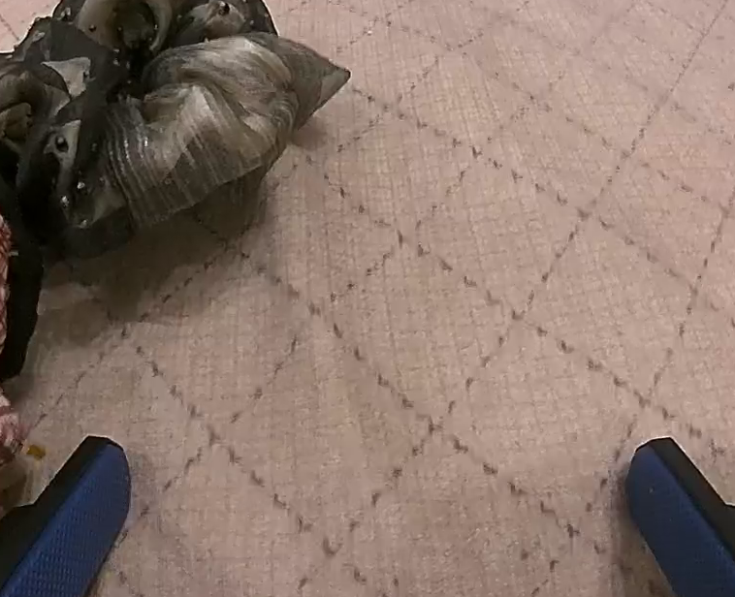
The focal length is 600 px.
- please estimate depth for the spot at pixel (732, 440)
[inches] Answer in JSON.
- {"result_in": 4.3}
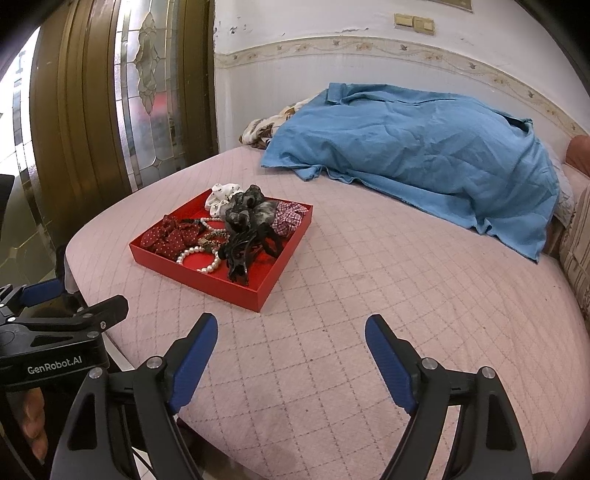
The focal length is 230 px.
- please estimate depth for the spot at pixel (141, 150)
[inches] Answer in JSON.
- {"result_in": 32.3}
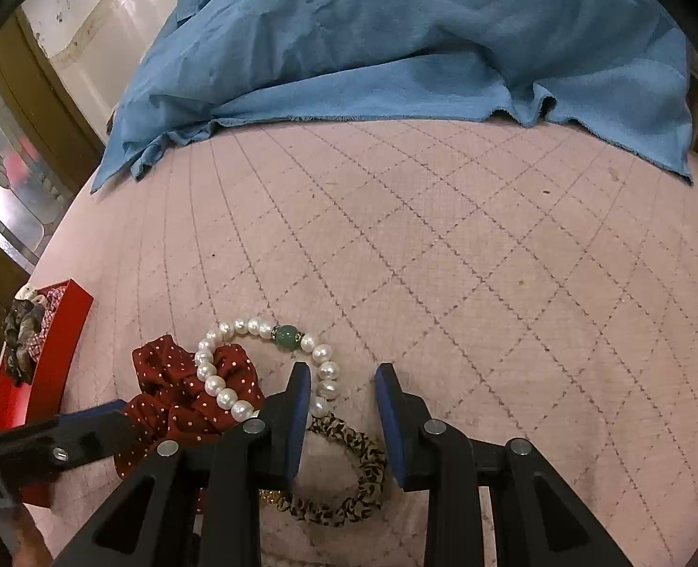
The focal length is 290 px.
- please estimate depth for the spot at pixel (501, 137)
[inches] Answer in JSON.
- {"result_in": 7.7}
